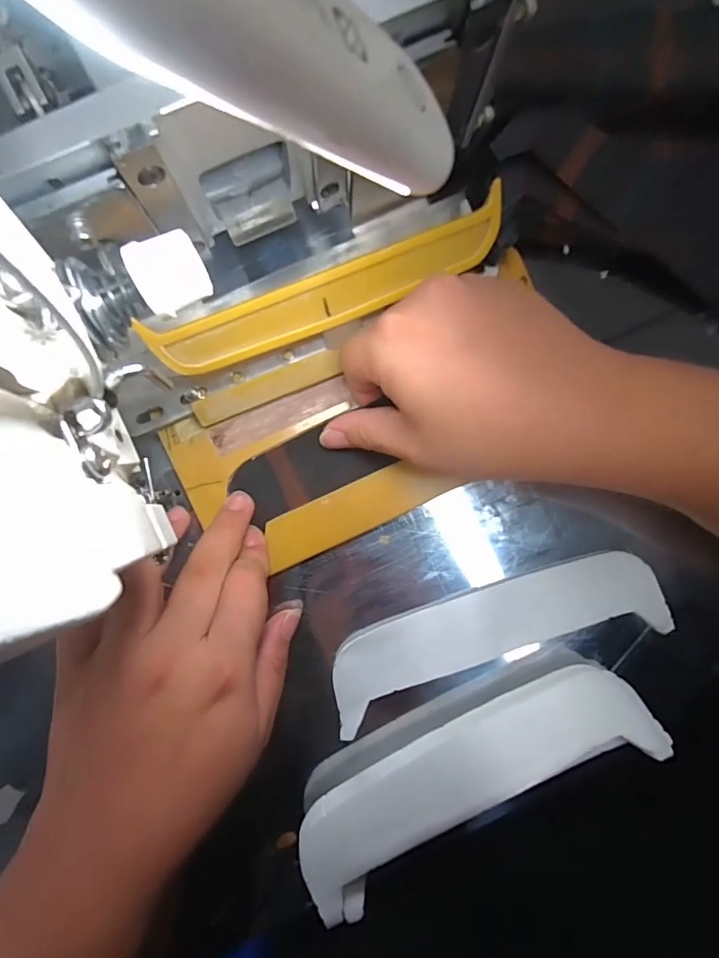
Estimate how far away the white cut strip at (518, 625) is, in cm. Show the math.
Edges: (333, 691), (657, 580)
Actual span ≈ 19.7 cm
Span in pixels = √((657 − 333)² + (691 − 580)²) = 342 px
Focal length ≈ 480 px
Depth = focal length × actual span / span in pixels = 480 × 19.7 / 342 = 27.6 cm
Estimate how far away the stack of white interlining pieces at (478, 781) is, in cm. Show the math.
Edges: (299, 863), (633, 689)
Actual span ≈ 20.2 cm
Span in pixels = √((633 − 299)² + (863 − 689)²) = 377 px
Depth = focal length × actual span / span in pixels = 480 × 20.2 / 377 = 25.7 cm
